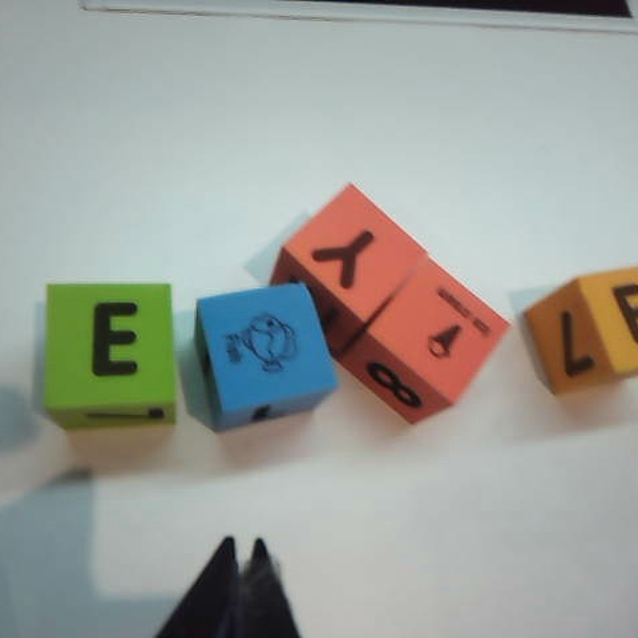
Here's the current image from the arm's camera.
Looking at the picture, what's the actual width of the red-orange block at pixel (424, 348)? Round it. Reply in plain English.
About 7 centimeters, judging by the image.
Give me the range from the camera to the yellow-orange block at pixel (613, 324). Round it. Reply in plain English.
Depth: 29 centimeters.
